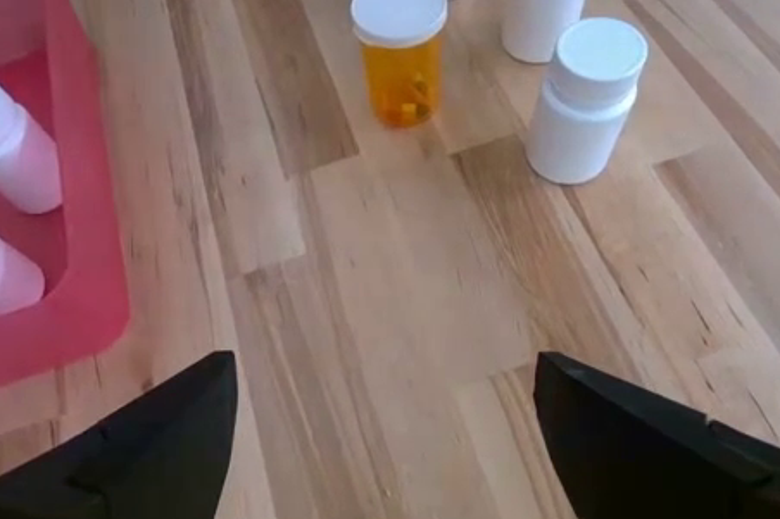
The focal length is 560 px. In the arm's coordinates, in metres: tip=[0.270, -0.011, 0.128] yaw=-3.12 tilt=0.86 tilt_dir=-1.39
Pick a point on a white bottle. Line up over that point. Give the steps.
White bottle: pixel (591, 85)
Where the gripper would land: (430, 476)
Error right in the image ≈ 0.078 m
Error up in the image ≈ 0.137 m
Image right, in the arm's axes = (cos(yaw), sin(yaw)) = (cos(-3.12), sin(-3.12)) = (-1.000, -0.022)
Image up, in the arm's axes = (-sin(yaw), cos(yaw)) = (0.022, -1.000)
Move = error right × image right + error up × image up = 0.078 × (-1.000, -0.022) + 0.137 × (0.022, -1.000) = (-0.075, -0.139) m
Target = tip + move = (0.270, -0.011) + (-0.075, -0.139) = (0.195, -0.150) m
Distance to move = √((-0.075)² + (-0.139)²) = 0.158 m
Lined up before moving (within 0.02 m)? 0.158 ≥ 0.02, so no
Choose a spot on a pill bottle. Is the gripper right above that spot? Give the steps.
Pill bottle: pixel (397, 7)
Where the gripper would land: (430, 476)
Error right in the image ≈ 0.003 m
Error up in the image ≈ 0.197 m
Image right, in the arm's axes = (cos(yaw), sin(yaw)) = (cos(-3.12), sin(-3.12)) = (-1.000, -0.022)
Image up, in the arm's axes = (-sin(yaw), cos(yaw)) = (0.022, -1.000)
Move = error right × image right + error up × image up = 0.003 × (-1.000, -0.022) + 0.197 × (0.022, -1.000) = (0.001, -0.197) m
Target = tip + move = (0.270, -0.011) + (0.001, -0.197) = (0.271, -0.208) m
Distance to move = √(0.001² + (-0.197)²) = 0.197 m
Lined up (within 0.02 m)? 0.197 ≥ 0.02, so no
